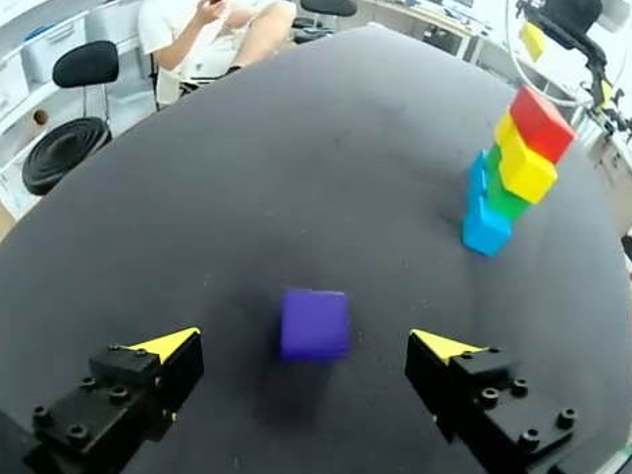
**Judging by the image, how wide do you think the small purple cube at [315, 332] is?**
Looks like 30 mm.

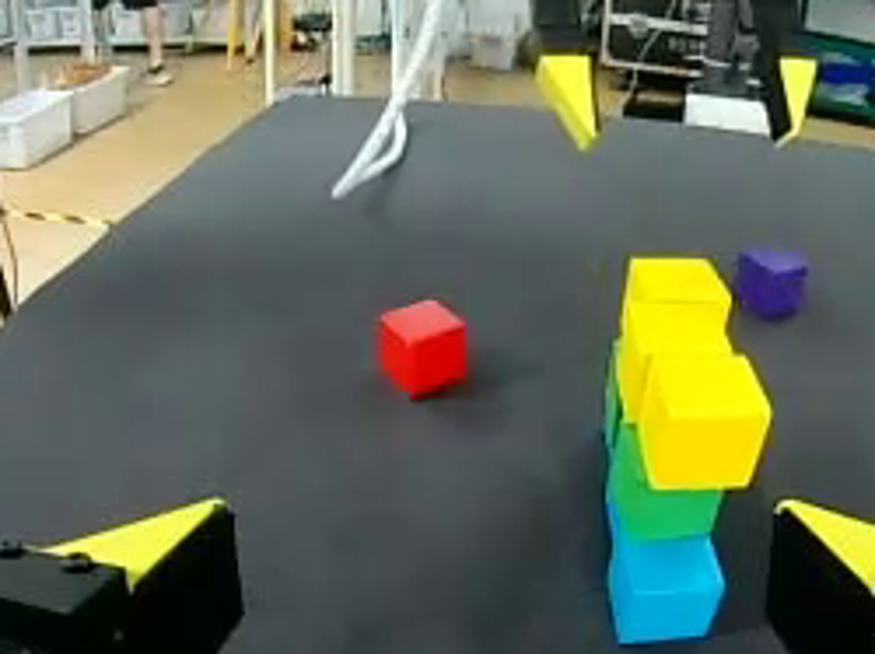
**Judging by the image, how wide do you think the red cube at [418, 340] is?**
Looks like 38 mm.

